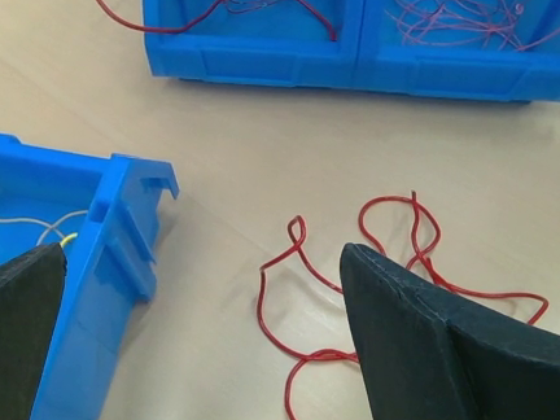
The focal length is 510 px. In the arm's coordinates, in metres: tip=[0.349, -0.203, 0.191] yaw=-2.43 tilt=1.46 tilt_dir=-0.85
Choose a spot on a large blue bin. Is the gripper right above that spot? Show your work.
Large blue bin: at (276, 47)
Where the gripper would land: (243, 386)
Gap right in the picture: about 0.034 m
Gap up in the picture: about 0.216 m
Picture right, in the arm's axes = (cos(yaw), sin(yaw)) = (cos(-2.43), sin(-2.43)) = (-0.757, -0.653)
Picture up, in the arm's axes = (-sin(yaw), cos(yaw)) = (0.653, -0.757)
Move = gap right * picture right + gap up * picture up = 0.034 * (-0.757, -0.653) + 0.216 * (0.653, -0.757) = (0.115, -0.186) m
Target = tip + move = (0.349, -0.203) + (0.115, -0.186) = (0.464, -0.389) m
Distance to move = sqrt(0.115^2 + (-0.186)^2) = 0.219 m
Lined up (within 0.02 m)? 0.219 >= 0.02, so no
